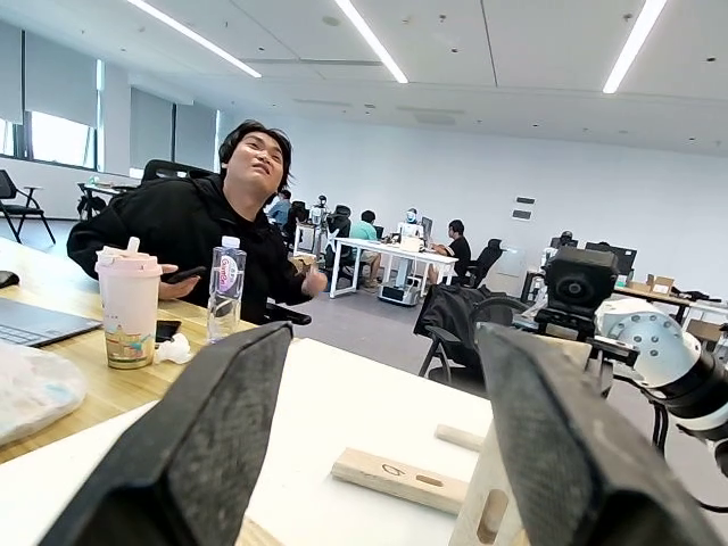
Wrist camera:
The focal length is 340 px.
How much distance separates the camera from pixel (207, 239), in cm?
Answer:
Approximately 88cm.
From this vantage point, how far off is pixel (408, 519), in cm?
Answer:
Approximately 35cm.
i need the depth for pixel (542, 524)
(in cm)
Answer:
Approximately 6cm.
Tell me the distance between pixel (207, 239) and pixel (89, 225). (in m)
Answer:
Approximately 0.26m.
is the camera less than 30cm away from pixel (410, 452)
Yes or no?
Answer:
No.
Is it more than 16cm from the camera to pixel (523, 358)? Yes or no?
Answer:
No.
